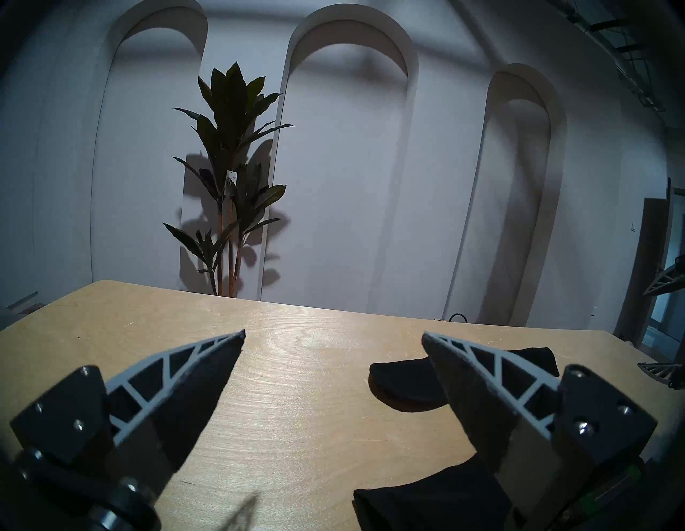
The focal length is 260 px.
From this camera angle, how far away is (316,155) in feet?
5.52

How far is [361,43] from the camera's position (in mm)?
1540

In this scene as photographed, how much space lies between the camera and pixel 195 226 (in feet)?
4.96

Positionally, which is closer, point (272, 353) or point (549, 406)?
point (549, 406)

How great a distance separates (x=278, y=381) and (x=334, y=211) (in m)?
1.58

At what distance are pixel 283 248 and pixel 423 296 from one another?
3.376ft

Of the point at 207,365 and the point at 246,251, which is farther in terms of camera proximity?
the point at 246,251

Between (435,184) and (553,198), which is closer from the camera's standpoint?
(435,184)

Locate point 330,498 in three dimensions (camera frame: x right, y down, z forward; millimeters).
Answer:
(-5, 162, 156)

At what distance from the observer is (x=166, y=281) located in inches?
68.08

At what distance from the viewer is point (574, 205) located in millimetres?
1748

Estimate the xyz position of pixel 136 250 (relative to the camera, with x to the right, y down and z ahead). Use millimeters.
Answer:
(-1399, -95, 1659)

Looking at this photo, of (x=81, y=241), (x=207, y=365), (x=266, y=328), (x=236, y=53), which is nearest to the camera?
(x=207, y=365)

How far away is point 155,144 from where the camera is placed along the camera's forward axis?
152.6 centimetres

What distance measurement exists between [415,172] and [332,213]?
0.60m

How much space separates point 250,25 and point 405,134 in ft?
3.77

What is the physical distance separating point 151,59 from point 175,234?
4.265 ft

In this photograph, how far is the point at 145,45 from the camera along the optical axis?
1.35 m

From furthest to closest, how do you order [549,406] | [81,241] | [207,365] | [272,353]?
[81,241] → [272,353] → [207,365] → [549,406]

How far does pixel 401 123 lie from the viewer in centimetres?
168.3

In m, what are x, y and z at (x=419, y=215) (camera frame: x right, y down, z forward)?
(0.526, -0.312, 1.651)

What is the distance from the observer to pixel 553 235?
70.14 inches

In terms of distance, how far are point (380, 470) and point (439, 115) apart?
5.994ft
